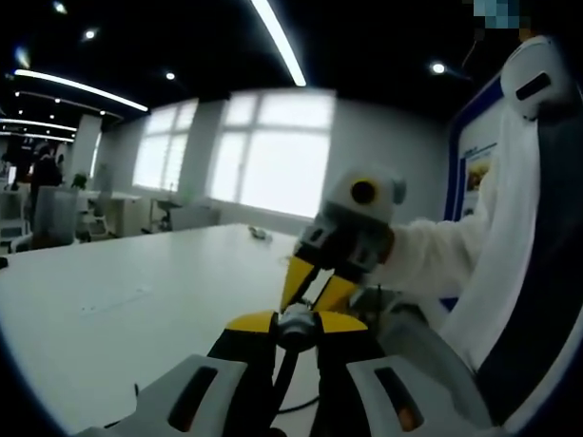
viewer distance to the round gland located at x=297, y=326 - 0.09 m
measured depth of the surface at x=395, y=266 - 0.25 m
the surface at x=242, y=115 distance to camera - 2.64 m
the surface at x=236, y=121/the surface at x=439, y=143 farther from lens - the surface at x=236, y=121
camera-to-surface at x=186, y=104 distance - 2.87 m
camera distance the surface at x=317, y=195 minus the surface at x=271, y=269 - 1.44 m
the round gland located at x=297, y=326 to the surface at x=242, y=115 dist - 3.09 m
